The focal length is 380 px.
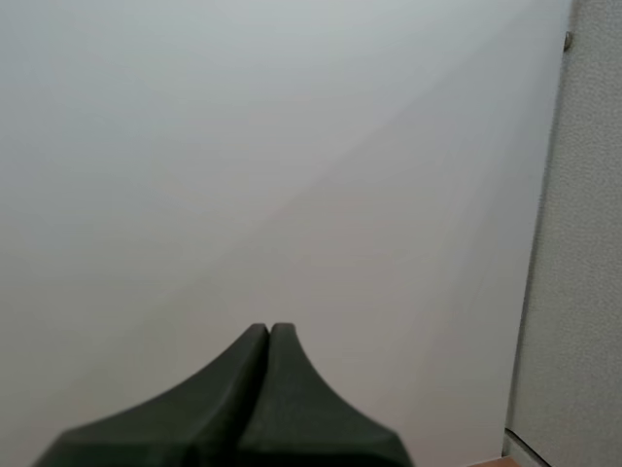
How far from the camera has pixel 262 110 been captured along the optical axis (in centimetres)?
35.9

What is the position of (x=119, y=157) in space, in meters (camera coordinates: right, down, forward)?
(-0.177, -0.073, 0.340)

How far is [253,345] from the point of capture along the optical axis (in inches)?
3.84

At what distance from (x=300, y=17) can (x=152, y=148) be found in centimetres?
18.4

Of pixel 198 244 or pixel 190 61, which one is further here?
pixel 198 244

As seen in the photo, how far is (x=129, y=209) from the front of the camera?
354mm

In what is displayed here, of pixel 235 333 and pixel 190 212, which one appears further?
pixel 235 333

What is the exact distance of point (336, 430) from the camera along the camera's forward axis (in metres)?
0.055

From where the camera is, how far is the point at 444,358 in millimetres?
482

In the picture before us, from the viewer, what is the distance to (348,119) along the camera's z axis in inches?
14.95

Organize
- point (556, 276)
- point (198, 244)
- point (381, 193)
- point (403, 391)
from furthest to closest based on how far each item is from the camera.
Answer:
point (403, 391)
point (556, 276)
point (381, 193)
point (198, 244)

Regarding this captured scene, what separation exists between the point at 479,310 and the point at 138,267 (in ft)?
1.319

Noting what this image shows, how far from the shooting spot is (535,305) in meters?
0.480

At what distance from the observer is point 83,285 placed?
0.361 metres

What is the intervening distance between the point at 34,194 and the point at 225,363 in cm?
34.3

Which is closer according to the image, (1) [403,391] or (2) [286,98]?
(2) [286,98]

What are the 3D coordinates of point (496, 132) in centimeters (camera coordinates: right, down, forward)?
(20.5, -11.7, 42.0)

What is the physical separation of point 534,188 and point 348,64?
26.6 centimetres

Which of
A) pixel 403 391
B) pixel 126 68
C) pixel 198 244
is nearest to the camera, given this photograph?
pixel 126 68

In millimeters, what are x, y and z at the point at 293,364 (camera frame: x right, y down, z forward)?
(-4, 29, 87)

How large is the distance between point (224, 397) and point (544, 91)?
0.488 metres

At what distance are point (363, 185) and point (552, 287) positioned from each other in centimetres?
26.9

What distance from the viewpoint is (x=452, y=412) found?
0.511 m
